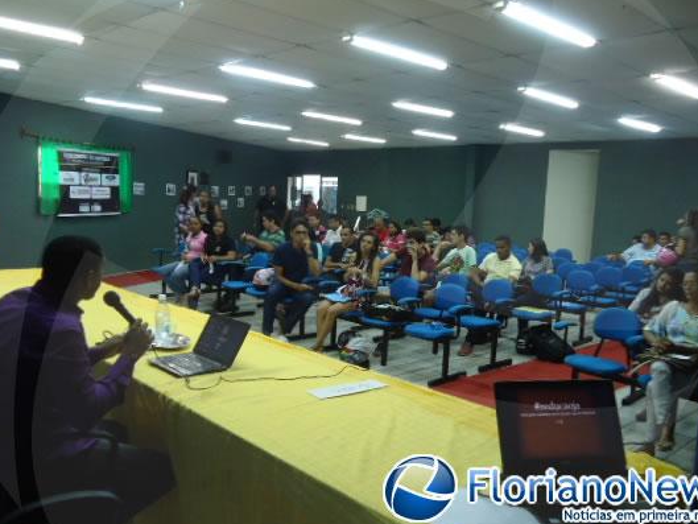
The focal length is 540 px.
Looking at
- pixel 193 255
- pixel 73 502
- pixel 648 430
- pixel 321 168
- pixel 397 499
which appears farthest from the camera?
pixel 321 168

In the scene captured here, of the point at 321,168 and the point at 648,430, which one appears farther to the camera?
the point at 321,168

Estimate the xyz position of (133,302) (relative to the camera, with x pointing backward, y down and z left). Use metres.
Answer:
(-3.76, 0.28, 1.49)

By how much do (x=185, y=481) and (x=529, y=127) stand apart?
30.8ft

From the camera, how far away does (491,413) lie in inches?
78.3

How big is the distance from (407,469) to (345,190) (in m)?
14.3

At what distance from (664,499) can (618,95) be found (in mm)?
6385

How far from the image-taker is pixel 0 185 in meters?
8.69

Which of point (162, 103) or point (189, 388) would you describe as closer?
point (189, 388)

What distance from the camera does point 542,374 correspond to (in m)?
5.18

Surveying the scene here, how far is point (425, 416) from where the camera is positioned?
6.34 feet

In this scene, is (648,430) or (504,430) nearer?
(504,430)

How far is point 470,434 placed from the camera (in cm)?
180

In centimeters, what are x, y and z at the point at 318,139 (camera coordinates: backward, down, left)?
(-1318, -299, 74)

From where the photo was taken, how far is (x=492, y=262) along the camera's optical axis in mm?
6474

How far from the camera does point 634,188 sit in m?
10.9

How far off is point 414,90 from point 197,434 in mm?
5855

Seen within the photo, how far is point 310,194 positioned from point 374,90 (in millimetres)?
8969

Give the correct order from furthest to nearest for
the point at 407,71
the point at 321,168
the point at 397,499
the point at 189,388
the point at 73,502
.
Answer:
the point at 321,168
the point at 407,71
the point at 189,388
the point at 73,502
the point at 397,499

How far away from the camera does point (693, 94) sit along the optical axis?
6450 mm

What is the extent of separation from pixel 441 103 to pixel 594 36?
3.39 metres

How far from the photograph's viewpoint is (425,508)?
1.38 meters

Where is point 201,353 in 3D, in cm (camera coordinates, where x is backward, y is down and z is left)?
(-257, 43, 70)
